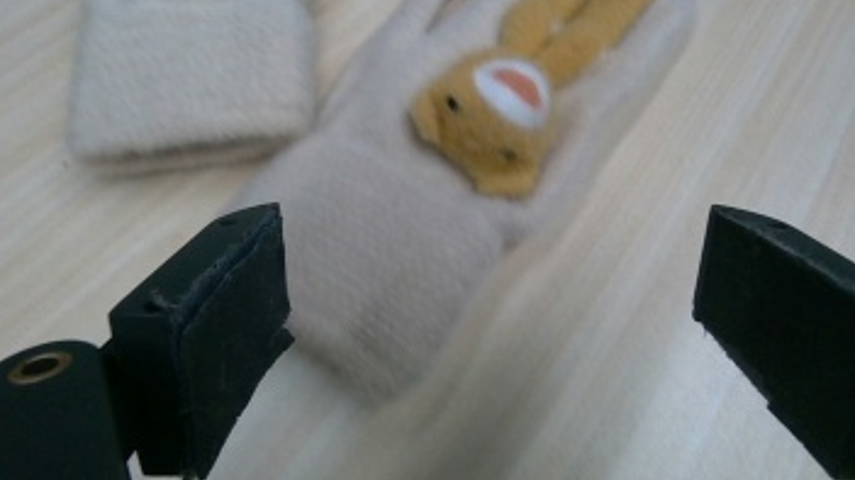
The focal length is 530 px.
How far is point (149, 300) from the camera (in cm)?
6.4
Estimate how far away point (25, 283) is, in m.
0.15
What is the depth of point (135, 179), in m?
0.17
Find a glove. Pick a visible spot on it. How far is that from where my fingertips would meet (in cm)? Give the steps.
Where the fingertips would meet: at (491, 235), depth: about 11.4 cm
Glove: at (193, 74), depth: about 15.6 cm
Ahead = object depth - fingertip depth = 15.6 - 11.4 = 4.2 cm
Right of the fingertips: about -8.5 cm
Down from the fingertips: about -4.5 cm
Total distance = sqrt(ahead^2 + right^2 + down^2) = sqrt(4.2^2 + (-8.5)^2 + (-4.5)^2) = 10.5 cm
